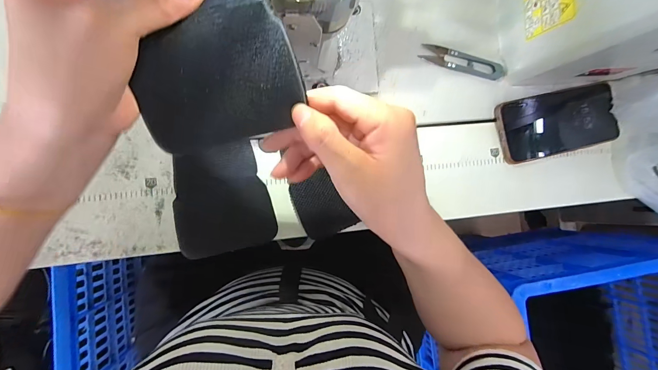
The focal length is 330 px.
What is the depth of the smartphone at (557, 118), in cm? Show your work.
Opposite edges: (496, 131), (612, 105)
Actual span parallel to the image plane ≈ 14.7 cm
Apparent span = √((612 − 496)² + (131 − 105)²) = 119 px
Depth = focal length × actual span / apparent span = 330 × 14.7 / 119 = 40.8 cm
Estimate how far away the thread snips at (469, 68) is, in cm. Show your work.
Opposite edges: (421, 45), (505, 72)
Actual span parallel to the image plane ≈ 10.6 cm
Apparent span = √((505 − 421)² + (72 − 45)²) = 88 px
Depth = focal length × actual span / apparent span = 330 × 10.6 / 88 = 39.8 cm
